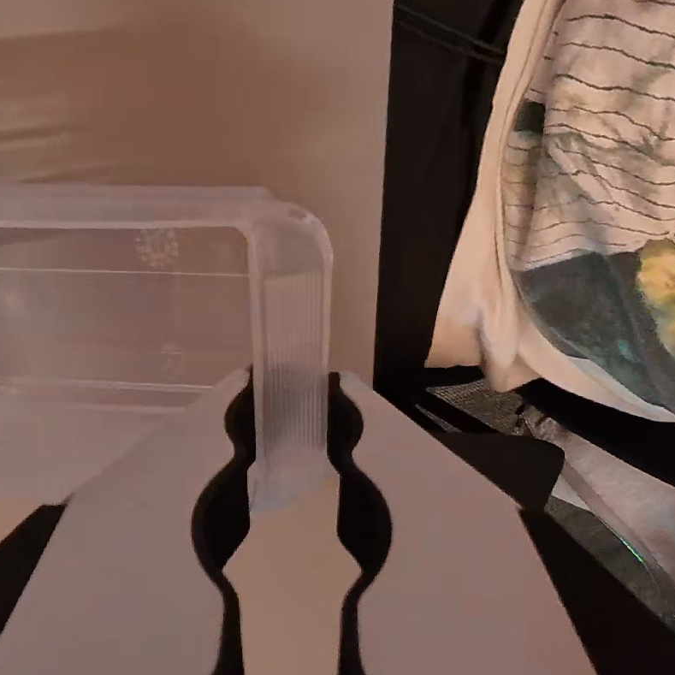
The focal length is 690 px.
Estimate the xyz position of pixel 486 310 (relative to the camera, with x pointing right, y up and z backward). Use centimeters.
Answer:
(9.0, 1.3, -44.0)

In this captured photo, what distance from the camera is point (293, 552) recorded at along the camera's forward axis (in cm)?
36.3

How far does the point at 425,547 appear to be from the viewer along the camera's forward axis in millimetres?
87

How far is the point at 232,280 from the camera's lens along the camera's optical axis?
0.150 meters

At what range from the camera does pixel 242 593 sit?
355 millimetres

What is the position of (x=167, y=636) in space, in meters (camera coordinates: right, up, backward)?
(-0.019, -0.034, -0.071)

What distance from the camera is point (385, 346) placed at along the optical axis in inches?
17.44

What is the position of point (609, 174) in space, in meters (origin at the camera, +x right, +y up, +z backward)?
(0.129, 0.074, -0.360)

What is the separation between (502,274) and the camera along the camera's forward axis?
432mm

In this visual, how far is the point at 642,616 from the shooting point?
7.8 cm

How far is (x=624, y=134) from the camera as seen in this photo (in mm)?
353

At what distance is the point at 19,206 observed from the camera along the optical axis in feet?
0.429

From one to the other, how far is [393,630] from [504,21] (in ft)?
1.200
